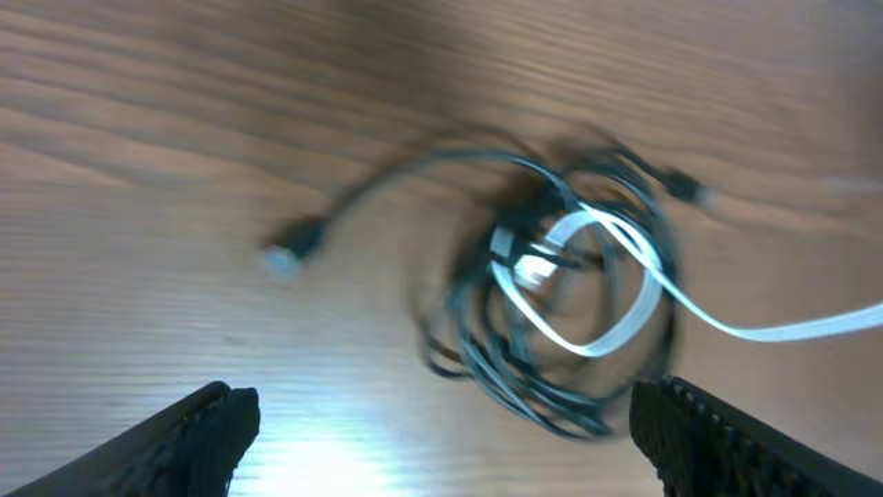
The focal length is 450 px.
Along the tool axis, the small black plug @ x=295, y=242 sits beyond the tool tip by 13 cm.
